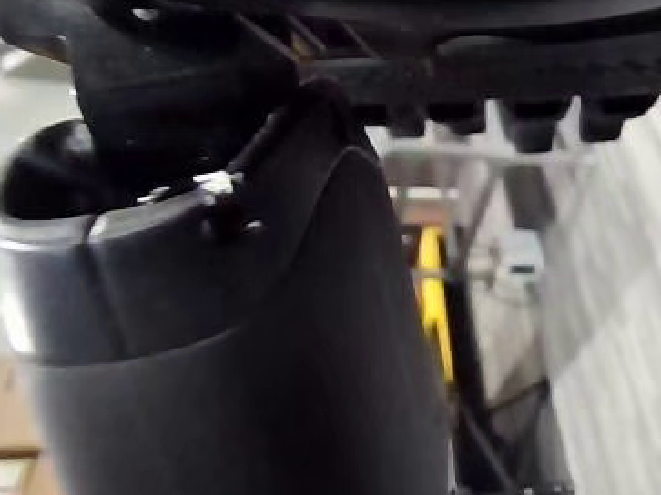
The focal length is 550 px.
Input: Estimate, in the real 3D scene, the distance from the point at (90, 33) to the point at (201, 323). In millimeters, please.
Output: Roughly 33 mm.
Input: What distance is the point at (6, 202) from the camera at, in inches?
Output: Roughly 2.7 in.
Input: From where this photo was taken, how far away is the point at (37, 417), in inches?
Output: Roughly 2.8 in.
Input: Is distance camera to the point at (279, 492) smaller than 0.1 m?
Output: Yes.
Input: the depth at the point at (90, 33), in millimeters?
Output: Roughly 64 mm.
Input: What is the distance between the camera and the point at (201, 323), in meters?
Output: Roughly 0.060 m.
